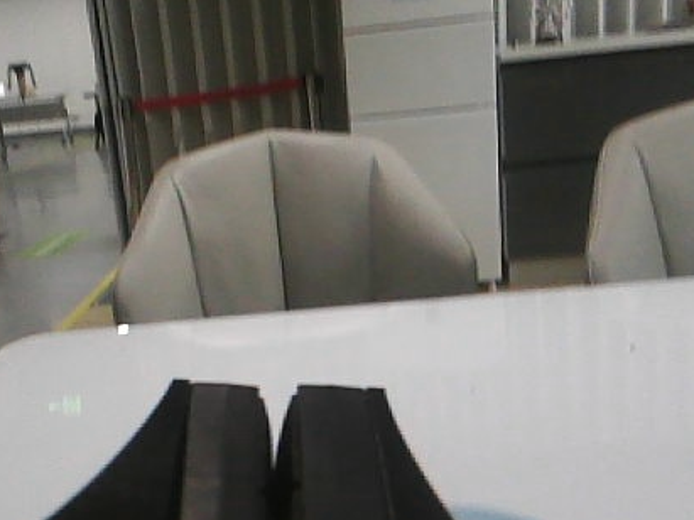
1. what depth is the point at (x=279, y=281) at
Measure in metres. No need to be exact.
1.15 metres
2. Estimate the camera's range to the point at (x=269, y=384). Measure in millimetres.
715 millimetres
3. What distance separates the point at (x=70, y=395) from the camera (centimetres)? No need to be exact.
72 centimetres
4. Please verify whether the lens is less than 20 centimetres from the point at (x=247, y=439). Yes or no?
yes
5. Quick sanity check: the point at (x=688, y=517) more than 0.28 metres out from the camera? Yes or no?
yes
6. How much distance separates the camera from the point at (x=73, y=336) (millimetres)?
867 millimetres
